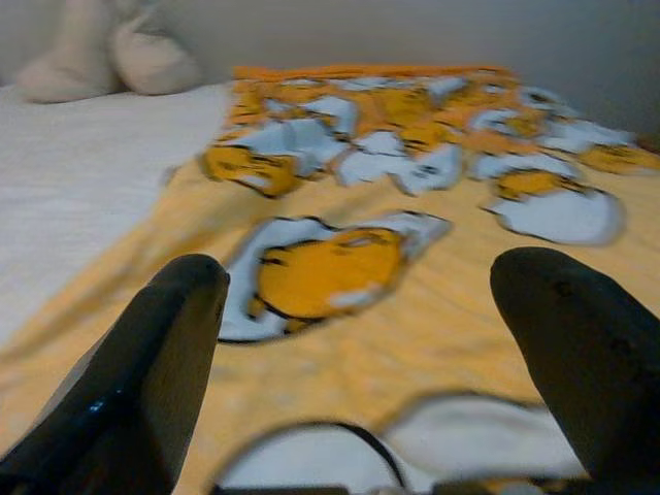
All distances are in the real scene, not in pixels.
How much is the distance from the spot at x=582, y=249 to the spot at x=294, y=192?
about 30.1 centimeters
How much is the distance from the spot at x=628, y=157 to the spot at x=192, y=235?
about 56.7 centimeters
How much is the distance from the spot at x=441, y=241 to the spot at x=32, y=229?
about 48.2 centimeters
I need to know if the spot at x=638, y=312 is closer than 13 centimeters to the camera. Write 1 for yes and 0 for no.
1
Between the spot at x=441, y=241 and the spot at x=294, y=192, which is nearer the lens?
the spot at x=441, y=241
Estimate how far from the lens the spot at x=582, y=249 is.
about 37.5 centimeters
